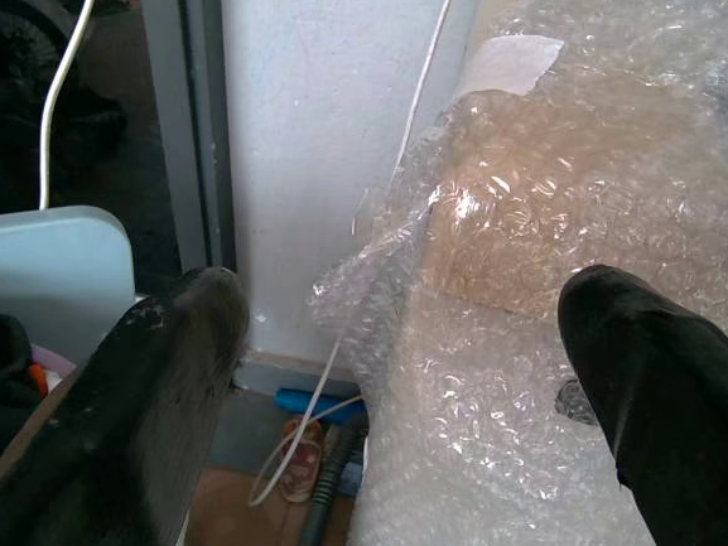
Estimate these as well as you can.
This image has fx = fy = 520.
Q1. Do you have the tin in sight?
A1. nope

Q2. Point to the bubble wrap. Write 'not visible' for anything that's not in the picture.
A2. column 562, row 217

